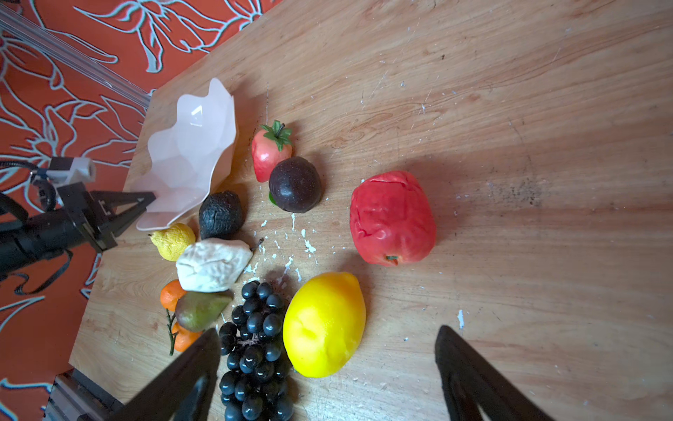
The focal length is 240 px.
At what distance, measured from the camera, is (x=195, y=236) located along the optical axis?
0.417m

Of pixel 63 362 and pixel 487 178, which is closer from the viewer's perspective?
pixel 487 178

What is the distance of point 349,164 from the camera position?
11.33 inches

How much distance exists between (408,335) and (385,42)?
1.060ft

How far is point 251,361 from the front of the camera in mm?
220

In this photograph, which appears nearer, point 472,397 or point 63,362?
point 472,397

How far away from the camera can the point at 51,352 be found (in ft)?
1.861

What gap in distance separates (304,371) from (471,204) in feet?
0.643

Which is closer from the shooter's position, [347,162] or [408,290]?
[408,290]

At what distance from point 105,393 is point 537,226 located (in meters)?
0.714

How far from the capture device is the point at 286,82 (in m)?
0.401

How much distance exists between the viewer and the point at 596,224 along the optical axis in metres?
0.165

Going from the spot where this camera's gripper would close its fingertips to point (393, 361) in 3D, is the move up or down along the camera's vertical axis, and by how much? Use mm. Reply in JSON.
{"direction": "down", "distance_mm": 77}

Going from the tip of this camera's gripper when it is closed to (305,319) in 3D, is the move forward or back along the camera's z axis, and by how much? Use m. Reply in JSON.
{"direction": "forward", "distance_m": 0.099}

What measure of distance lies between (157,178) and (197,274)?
11.67 inches

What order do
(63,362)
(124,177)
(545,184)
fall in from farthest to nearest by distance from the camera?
(124,177), (63,362), (545,184)

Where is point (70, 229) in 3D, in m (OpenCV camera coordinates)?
(-0.369, 0.033, 0.335)

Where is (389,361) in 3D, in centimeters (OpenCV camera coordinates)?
(5.3, 12.8, 20.8)

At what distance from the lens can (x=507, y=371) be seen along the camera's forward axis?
0.551 feet

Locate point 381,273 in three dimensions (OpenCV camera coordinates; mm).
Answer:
(52, 63, 233)

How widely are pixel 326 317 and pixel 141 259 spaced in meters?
0.502

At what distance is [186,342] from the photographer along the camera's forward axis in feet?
1.050

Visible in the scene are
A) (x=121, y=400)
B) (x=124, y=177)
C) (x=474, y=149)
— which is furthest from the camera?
(x=124, y=177)

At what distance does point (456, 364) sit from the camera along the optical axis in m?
0.081

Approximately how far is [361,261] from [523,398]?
18.6 cm

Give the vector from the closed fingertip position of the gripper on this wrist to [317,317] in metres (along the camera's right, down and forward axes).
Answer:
(-0.011, 0.034, 0.096)

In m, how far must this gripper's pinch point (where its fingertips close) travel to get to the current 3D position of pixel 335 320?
0.101
